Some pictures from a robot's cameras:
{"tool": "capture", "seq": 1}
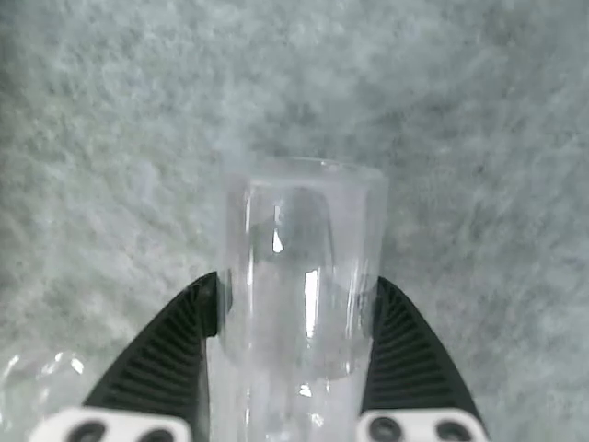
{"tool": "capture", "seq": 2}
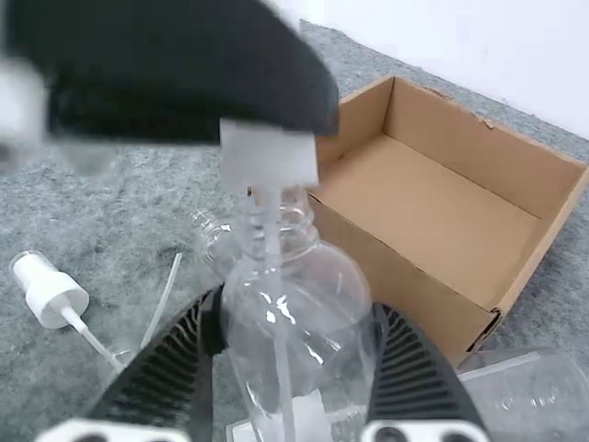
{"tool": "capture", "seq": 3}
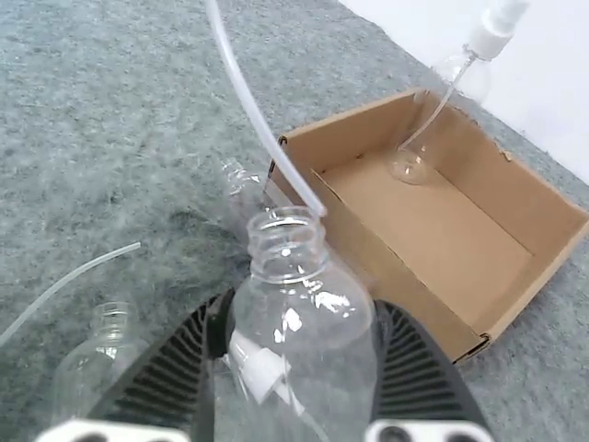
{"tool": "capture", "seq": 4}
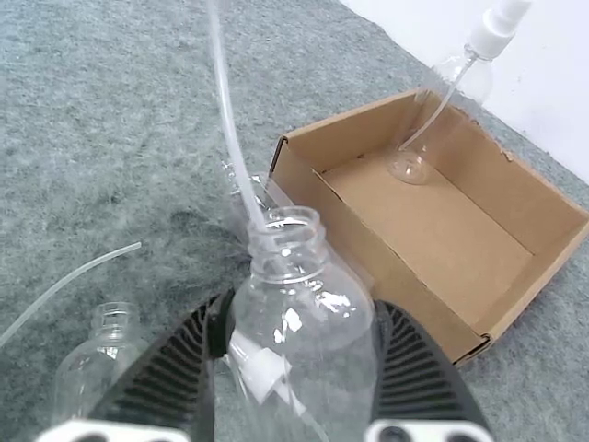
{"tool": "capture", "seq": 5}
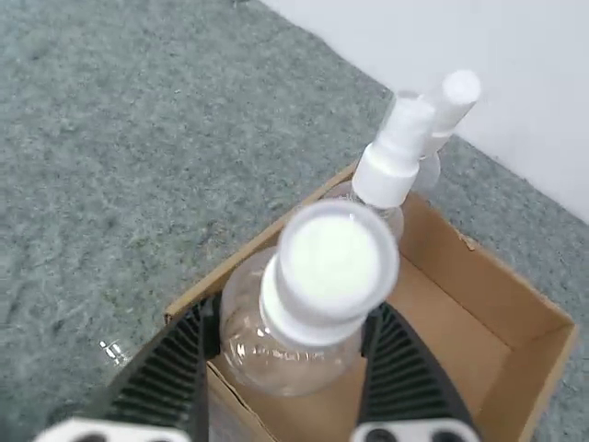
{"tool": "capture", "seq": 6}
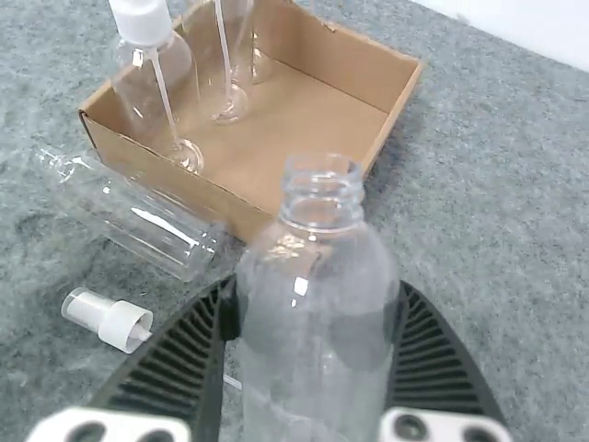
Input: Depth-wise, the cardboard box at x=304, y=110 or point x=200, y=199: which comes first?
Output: Point x=200, y=199
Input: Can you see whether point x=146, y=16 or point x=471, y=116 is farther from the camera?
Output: Point x=471, y=116
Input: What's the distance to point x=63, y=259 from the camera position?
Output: 9.4 inches
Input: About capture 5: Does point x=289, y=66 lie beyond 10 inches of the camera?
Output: Yes
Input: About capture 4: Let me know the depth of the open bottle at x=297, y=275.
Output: 4.9 inches
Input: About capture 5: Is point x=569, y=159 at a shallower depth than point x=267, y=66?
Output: Yes
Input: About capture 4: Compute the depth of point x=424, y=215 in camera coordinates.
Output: 14.5 inches
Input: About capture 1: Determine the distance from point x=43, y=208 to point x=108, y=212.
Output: 0.8 inches
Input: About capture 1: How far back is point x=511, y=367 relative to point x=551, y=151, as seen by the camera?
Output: 0.8 inches
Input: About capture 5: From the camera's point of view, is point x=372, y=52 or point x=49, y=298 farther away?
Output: Point x=372, y=52
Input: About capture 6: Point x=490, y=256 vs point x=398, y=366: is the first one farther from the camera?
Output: Yes
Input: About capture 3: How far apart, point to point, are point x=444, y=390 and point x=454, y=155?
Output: 12.9 inches
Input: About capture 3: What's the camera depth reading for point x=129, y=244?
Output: 10.0 inches
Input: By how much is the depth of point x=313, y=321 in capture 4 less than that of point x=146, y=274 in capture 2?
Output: 5.5 inches
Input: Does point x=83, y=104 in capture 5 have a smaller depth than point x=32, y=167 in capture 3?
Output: No
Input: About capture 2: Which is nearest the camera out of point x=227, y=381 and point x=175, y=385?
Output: Point x=175, y=385
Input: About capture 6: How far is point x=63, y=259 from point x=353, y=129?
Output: 8.5 inches
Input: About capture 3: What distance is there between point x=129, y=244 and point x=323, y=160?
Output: 6.7 inches
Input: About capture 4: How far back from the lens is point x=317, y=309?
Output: 4.8 inches
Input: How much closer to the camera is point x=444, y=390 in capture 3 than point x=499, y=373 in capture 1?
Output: 2.3 inches
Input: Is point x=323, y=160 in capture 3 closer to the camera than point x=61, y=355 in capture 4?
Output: No
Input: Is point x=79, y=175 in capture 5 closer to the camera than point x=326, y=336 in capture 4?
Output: No
